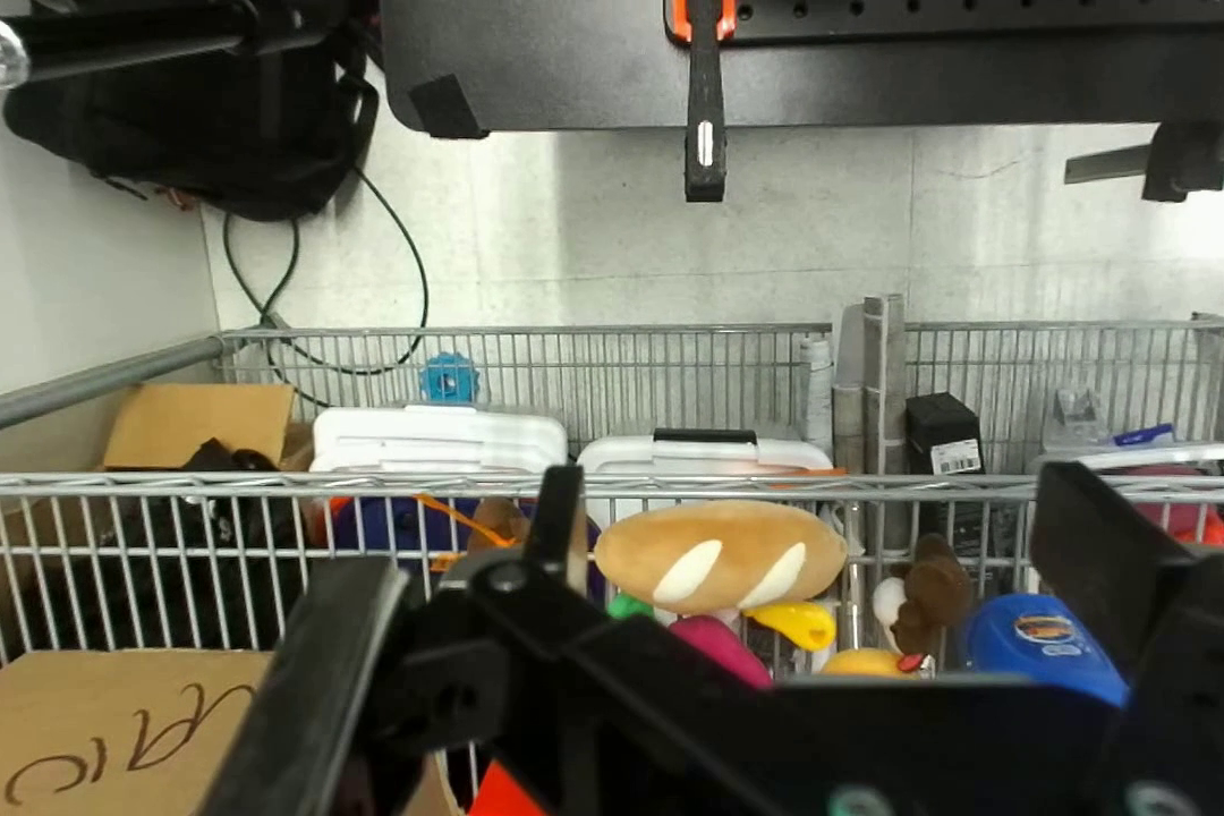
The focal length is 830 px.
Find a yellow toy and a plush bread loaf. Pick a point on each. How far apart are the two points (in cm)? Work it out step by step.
Yellow toy: pixel (797, 623), depth ≈ 49.5 cm
Plush bread loaf: pixel (723, 555), depth ≈ 44.8 cm
Offset in the image plane ≈ 6.8 cm
Depth offset = 49.5 − 44.8 = 4.7 cm
Straight-line distance = √(offset in the image plane² + depth offset²) = √(6.8² + 4.7²) = 8.3 cm
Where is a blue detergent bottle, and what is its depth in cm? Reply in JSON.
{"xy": [1046, 646], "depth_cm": 44.2}
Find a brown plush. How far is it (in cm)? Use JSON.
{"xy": [933, 589], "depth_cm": 45.7}
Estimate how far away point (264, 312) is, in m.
1.208
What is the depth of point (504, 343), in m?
1.165
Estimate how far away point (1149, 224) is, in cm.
113.1
